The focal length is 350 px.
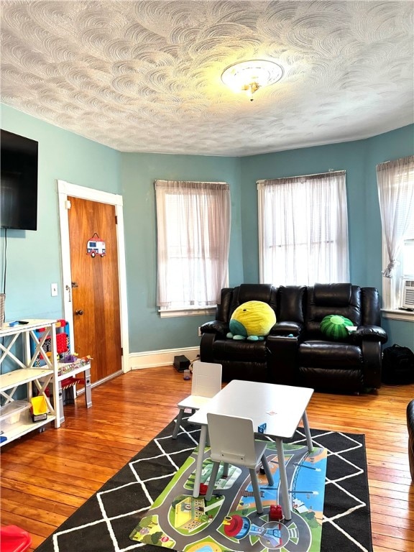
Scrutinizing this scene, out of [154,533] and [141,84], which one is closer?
[154,533]

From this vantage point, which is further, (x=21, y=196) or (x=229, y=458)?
(x=21, y=196)

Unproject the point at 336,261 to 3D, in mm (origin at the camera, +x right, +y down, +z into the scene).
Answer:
(1671, -190, 4516)

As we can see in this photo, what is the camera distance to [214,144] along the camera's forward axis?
4.42m

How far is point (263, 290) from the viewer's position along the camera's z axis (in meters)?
4.50

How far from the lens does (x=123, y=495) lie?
2102 mm

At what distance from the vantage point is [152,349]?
475cm

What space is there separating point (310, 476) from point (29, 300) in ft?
8.91

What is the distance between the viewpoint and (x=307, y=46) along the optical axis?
235cm

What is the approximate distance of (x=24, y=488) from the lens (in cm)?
222

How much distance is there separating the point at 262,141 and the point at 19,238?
3026 millimetres

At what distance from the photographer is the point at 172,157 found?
15.6 feet

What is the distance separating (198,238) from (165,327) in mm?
1295

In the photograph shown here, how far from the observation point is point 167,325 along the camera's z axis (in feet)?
15.7

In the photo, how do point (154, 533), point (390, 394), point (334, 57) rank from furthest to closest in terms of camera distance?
point (390, 394) > point (334, 57) > point (154, 533)

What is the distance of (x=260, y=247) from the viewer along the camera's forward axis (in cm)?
495

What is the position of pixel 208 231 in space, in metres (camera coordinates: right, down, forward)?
(0.01, -0.61, 4.81)

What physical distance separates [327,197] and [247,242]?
4.04ft

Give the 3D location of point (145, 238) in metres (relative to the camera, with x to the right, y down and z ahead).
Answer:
(-0.82, -0.49, 4.68)

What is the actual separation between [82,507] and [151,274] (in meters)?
3.02

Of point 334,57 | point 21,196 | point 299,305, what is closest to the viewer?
point 334,57

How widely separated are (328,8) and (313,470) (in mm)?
2802

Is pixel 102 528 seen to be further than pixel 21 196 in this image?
No
